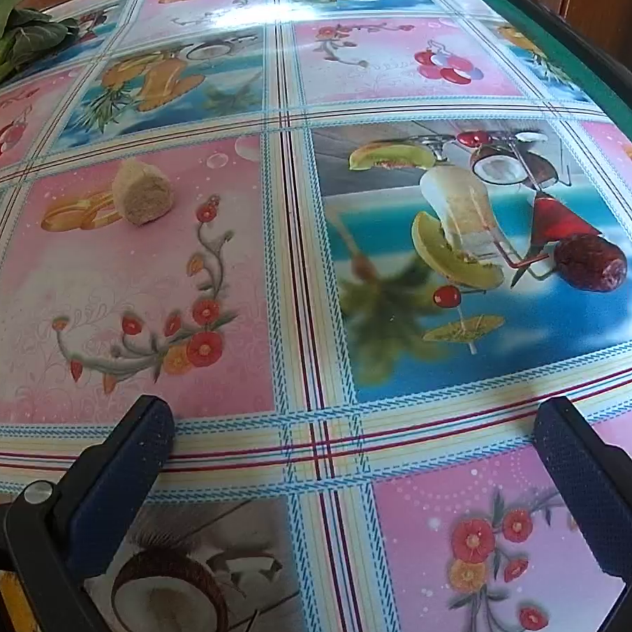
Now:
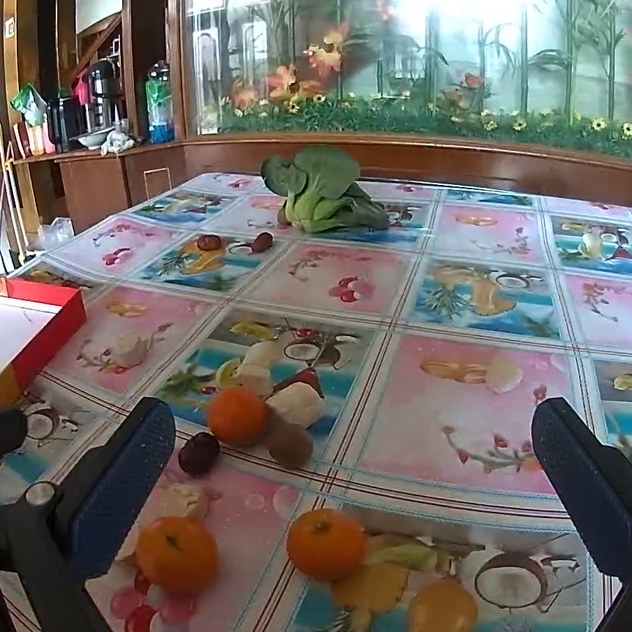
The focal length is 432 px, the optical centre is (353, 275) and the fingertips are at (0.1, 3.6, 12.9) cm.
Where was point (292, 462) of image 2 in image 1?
out of view
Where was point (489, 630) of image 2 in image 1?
out of view
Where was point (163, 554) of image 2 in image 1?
out of view
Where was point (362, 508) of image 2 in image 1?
out of view
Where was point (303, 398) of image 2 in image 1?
out of view
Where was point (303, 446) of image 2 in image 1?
out of view
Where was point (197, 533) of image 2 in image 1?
out of view
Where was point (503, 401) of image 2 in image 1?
[144, 243]
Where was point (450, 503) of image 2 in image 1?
[58, 461]
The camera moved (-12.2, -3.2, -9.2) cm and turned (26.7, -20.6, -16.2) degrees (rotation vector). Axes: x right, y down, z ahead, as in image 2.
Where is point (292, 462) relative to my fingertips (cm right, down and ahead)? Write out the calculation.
Match in image 1: out of view, so can't triangulate
Depth ≈ 20.2 cm
Right of the camera ≈ -3.1 cm
Down from the camera ≈ 9.5 cm
From the fingertips = (right, down, depth) - fingertips = (-3.1, 9.5, 20.2) - (0.1, 3.6, 12.9) = (-3.2, 5.9, 7.3) cm
Is that point where the fingertips would close? no
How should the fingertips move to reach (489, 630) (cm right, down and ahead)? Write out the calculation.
Match in image 1: out of view, so can't triangulate
Depth ≈ 12.5 cm
Right of the camera ≈ 5.5 cm
Down from the camera ≈ 14.5 cm
From the fingertips = (right, down, depth) - fingertips = (5.5, 14.5, 12.5) - (0.1, 3.6, 12.9) = (5.4, 10.9, -0.4) cm
Is that point where the fingertips would close? no
